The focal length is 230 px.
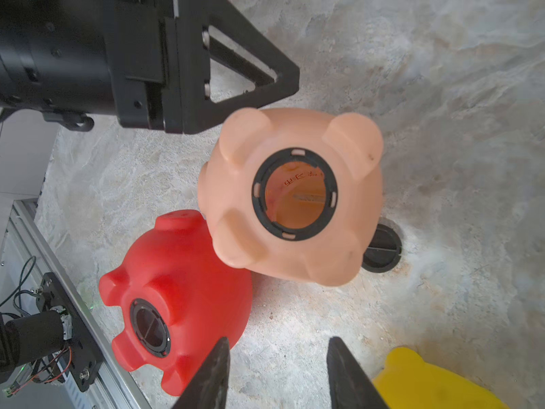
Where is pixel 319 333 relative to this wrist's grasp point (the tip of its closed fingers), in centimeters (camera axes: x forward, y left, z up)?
(10.9, -4.0, -5.4)

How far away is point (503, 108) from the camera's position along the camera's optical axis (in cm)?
15.7

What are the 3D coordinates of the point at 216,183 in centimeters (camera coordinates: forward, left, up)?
(11.2, 2.7, 0.9)

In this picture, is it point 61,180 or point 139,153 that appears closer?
point 139,153

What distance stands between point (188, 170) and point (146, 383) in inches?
10.66

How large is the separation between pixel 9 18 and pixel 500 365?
32.6 centimetres

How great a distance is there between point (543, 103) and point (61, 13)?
0.903 ft

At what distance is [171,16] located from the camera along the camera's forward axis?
118 millimetres

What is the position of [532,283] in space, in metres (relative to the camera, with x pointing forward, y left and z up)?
(0.142, -0.169, -0.048)

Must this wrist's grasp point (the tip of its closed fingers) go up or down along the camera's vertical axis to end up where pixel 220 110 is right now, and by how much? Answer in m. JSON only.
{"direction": "up", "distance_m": 0.107}

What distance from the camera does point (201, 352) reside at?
6.05 inches

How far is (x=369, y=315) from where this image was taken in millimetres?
184

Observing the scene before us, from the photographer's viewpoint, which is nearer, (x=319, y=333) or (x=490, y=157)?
(x=490, y=157)

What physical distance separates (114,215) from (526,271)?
0.458m

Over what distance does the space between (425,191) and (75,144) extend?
53.1cm

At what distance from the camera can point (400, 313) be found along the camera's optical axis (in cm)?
17.4

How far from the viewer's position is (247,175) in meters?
0.104

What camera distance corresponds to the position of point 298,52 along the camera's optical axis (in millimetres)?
230

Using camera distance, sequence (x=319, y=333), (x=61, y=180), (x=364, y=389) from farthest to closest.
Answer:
(x=61, y=180)
(x=319, y=333)
(x=364, y=389)

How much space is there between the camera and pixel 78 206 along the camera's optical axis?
40.3cm

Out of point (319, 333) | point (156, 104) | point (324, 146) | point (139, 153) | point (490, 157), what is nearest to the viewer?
point (324, 146)

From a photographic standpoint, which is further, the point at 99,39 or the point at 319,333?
the point at 319,333

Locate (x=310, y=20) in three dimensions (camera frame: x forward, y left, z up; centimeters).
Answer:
(22.6, -3.7, 16.2)

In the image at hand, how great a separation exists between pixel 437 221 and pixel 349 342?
116 mm

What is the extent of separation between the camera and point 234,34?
13.4 centimetres

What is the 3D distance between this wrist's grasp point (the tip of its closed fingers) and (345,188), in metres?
0.068

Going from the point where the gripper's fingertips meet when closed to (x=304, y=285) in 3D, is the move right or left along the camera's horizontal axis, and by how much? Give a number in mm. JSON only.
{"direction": "right", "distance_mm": 27}
